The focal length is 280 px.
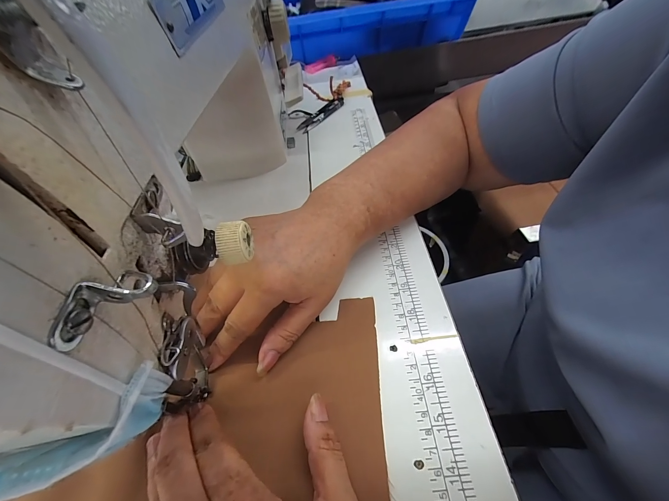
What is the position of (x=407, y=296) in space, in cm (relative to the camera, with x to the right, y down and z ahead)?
(6.2, 3.9, 23.9)

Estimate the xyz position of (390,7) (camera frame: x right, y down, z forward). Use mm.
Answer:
(99, -433, 502)

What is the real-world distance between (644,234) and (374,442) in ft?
0.746

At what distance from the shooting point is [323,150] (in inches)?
15.28

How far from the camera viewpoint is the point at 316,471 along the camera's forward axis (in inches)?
6.18

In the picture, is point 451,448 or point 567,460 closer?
point 451,448

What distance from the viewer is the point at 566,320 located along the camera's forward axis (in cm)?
21.3

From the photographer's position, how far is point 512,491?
0.157 metres

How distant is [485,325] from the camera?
38.2 cm

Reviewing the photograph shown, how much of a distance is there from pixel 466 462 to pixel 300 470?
3.92 inches

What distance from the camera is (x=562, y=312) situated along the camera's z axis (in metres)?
0.216

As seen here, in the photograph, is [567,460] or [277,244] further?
[567,460]

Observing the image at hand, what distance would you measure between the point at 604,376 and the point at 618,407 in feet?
0.059

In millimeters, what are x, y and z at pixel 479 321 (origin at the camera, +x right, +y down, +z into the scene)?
(198, 97, 386)

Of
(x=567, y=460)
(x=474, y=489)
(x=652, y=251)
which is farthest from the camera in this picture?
(x=567, y=460)

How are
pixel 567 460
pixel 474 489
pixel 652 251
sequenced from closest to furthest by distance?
1. pixel 474 489
2. pixel 652 251
3. pixel 567 460

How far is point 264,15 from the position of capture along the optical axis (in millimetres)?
320

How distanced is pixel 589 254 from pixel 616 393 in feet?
0.314

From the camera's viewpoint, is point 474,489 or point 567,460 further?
point 567,460

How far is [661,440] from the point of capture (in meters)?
0.153

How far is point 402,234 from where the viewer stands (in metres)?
0.279

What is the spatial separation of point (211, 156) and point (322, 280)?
218 millimetres
